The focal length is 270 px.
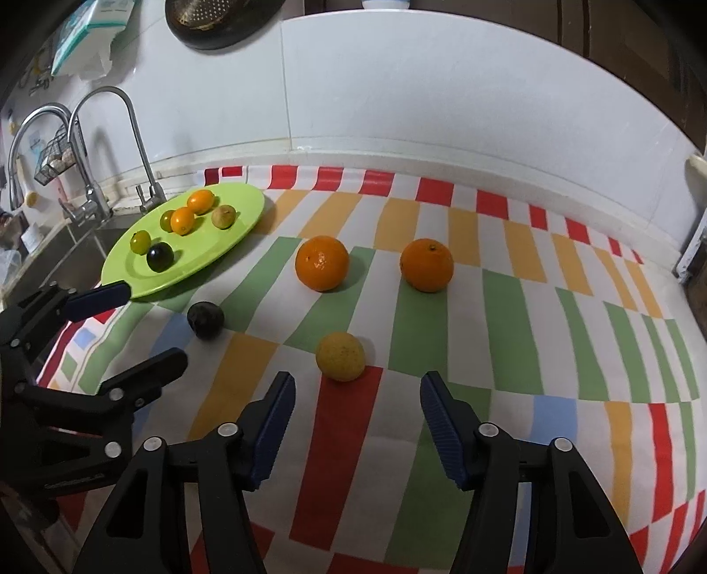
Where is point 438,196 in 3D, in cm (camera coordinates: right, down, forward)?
(9.8, -13.1, 30.5)

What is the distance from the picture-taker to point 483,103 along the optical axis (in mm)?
231

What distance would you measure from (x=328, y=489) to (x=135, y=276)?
27.1 cm

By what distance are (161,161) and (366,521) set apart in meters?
0.616

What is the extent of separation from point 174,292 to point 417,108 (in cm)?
33.3

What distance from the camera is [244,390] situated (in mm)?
150

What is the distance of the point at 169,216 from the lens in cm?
26.0

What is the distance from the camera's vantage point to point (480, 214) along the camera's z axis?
0.287 metres

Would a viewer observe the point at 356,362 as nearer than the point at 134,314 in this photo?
Yes

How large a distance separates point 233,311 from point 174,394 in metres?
0.078

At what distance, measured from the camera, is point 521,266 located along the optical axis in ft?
0.740

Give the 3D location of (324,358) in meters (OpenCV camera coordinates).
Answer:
(-0.018, 0.030, 0.147)

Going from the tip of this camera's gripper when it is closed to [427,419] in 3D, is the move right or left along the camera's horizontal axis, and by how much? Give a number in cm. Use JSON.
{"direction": "right", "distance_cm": 2.7}

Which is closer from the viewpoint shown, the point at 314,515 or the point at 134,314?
the point at 314,515

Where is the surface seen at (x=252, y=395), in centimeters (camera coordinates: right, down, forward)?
(-6.3, 5.5, 14.7)

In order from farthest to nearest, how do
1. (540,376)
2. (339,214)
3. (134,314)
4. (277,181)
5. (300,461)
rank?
(277,181), (339,214), (134,314), (540,376), (300,461)

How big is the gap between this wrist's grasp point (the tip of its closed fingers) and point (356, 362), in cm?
1.7

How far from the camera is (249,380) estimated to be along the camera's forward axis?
154 mm

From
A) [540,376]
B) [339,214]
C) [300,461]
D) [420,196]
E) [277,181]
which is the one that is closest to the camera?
[300,461]

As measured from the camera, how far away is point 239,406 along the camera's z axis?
142 millimetres

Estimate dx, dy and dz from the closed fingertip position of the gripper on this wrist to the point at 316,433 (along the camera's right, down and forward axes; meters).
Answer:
(-0.023, 0.033, 0.004)

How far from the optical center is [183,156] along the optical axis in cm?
36.7

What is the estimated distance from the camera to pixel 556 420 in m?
0.127

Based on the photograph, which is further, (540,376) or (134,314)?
(134,314)

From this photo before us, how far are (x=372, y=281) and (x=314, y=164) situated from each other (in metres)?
0.223

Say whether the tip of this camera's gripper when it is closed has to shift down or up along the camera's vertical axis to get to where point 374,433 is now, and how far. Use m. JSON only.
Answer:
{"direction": "down", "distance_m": 0.033}

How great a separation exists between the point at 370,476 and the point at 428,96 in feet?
1.195
